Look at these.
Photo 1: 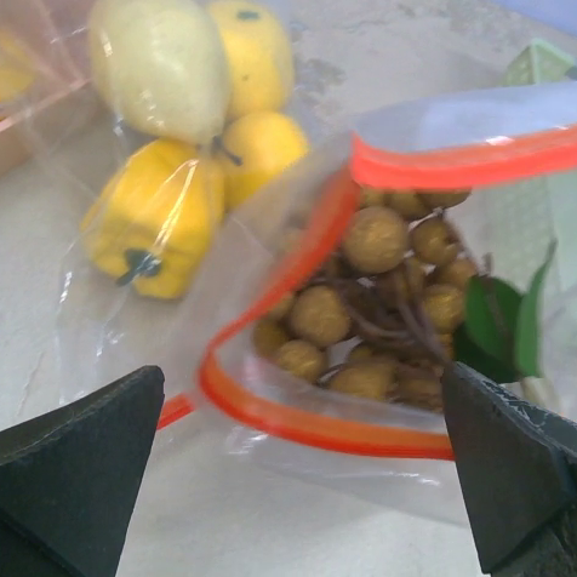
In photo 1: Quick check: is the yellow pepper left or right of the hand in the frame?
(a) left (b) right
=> a
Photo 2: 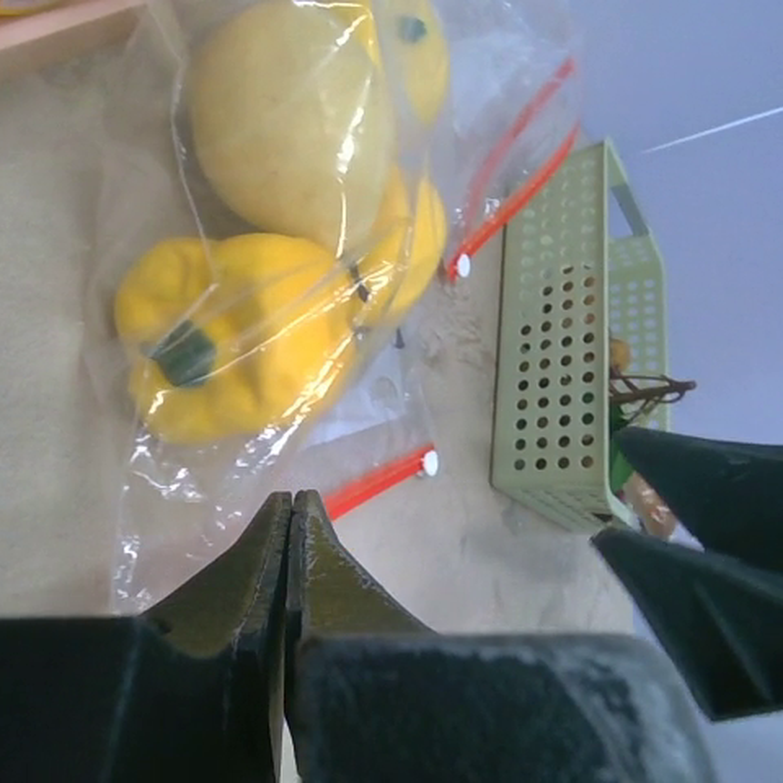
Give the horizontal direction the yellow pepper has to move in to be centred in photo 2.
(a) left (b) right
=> b
